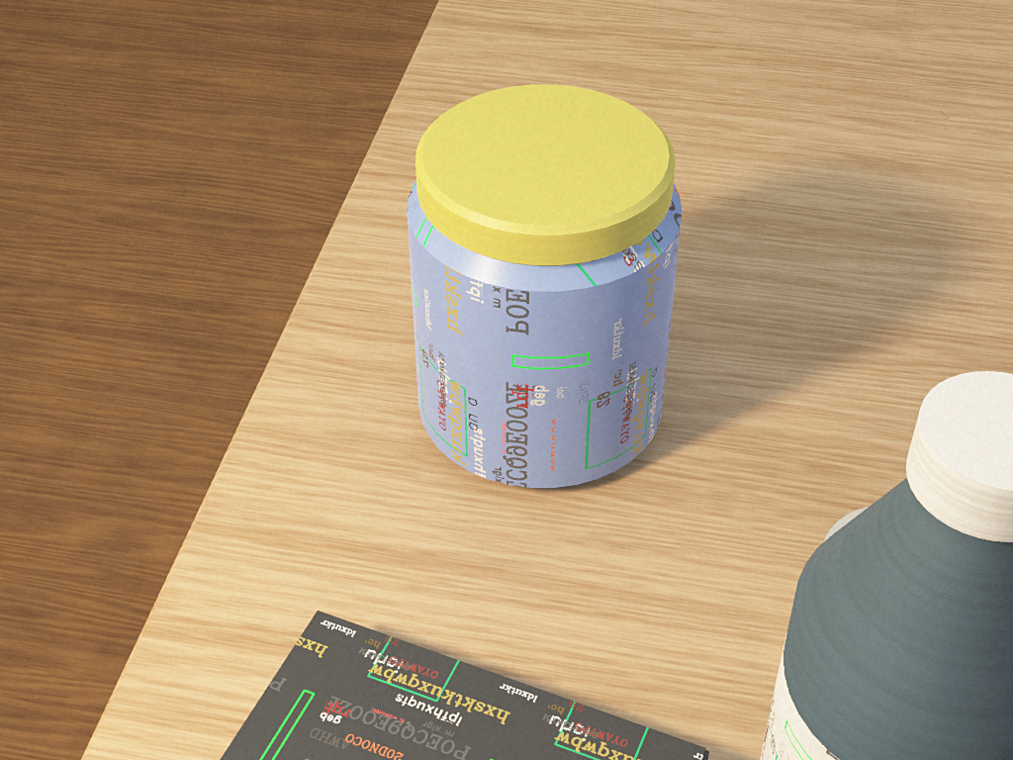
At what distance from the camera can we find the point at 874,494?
0.492 m

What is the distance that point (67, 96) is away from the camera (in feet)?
6.880

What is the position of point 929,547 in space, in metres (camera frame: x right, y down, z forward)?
(0.077, 0.031, 0.267)

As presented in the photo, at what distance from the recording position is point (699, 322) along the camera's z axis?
557 mm

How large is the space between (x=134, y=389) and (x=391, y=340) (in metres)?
1.166

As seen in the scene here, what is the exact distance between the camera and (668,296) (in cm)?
46.2

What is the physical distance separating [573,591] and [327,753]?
0.102m

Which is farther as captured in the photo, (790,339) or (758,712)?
(790,339)

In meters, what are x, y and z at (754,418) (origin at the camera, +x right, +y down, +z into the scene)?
(0.088, 0.013, 0.519)

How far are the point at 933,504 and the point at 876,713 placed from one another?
0.046 m

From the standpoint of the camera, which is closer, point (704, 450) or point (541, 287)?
point (541, 287)

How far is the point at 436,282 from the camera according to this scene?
447 millimetres

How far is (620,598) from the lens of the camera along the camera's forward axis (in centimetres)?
46.0

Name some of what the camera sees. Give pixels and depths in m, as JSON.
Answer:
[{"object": "jar", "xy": [542, 282], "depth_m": 0.429}]

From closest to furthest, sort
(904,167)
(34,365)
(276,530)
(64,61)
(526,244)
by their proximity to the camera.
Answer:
(526,244) → (276,530) → (904,167) → (34,365) → (64,61)

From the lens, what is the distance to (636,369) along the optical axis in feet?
1.528

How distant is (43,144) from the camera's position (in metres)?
2.008

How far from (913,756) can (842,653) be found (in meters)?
0.023
